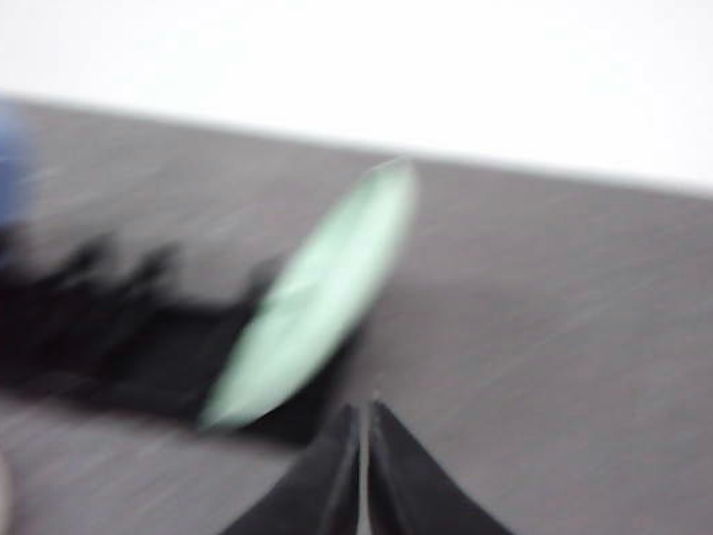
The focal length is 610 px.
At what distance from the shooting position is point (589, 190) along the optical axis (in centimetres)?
73.3

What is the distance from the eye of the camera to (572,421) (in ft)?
1.479

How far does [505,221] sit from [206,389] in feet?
1.260

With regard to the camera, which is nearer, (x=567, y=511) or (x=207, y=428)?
(x=567, y=511)

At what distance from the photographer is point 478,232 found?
0.655 meters

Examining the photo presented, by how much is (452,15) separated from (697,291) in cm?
39.6

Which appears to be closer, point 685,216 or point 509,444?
point 509,444

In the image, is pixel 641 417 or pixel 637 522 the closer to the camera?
pixel 637 522

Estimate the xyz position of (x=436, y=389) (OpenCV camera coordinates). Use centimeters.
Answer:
(6.2, 9.5, 47.3)

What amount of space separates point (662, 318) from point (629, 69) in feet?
0.984

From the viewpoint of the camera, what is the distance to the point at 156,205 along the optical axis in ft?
2.219

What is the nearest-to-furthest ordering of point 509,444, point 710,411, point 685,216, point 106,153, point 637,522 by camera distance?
point 637,522 → point 509,444 → point 710,411 → point 685,216 → point 106,153

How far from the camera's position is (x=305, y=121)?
816mm

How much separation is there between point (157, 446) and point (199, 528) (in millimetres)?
73

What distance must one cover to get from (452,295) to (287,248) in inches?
6.87

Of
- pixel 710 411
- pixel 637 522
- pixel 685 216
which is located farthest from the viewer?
pixel 685 216

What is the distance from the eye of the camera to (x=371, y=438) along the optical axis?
112 mm

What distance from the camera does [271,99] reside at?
0.810m

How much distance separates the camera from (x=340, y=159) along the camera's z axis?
2.543 ft

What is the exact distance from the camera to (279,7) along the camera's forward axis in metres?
0.744

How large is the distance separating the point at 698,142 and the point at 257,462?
0.612m

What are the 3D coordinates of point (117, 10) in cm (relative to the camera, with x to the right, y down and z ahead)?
(-30.5, -32.7, 79.2)

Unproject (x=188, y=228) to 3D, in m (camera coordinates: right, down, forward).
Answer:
(-0.175, -0.041, 0.643)
